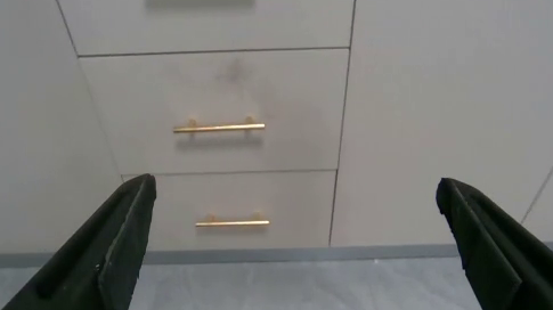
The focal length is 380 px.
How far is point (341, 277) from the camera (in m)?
0.832
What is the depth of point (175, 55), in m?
0.495
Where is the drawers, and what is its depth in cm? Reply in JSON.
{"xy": [217, 106], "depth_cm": 54.7}
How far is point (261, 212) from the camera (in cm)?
72.2
